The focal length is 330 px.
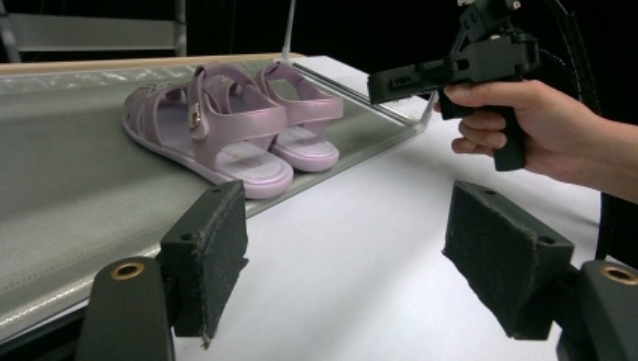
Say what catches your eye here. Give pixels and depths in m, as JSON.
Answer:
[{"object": "sandals", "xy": [227, 124], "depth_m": 0.209}]

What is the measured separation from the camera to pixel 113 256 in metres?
0.178

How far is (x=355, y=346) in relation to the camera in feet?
0.556

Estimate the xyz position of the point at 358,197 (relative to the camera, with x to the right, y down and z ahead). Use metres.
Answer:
(0.034, 0.014, 0.279)

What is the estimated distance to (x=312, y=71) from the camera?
527mm

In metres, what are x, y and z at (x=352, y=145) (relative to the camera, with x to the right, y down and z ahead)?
(0.036, -0.038, 0.351)

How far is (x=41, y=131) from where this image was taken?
255 mm

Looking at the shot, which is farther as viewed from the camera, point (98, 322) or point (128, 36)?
point (128, 36)

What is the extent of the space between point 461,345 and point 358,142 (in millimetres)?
225

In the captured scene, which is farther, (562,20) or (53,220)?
(562,20)

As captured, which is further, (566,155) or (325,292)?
(566,155)

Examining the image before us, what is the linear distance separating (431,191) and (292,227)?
15.0cm

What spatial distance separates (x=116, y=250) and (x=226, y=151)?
100 millimetres

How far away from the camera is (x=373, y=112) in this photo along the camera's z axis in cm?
44.7

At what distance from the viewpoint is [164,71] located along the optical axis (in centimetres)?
39.5

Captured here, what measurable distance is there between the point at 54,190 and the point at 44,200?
0.035 feet

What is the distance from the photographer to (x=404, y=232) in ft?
0.829

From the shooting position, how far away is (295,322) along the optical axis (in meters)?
0.173
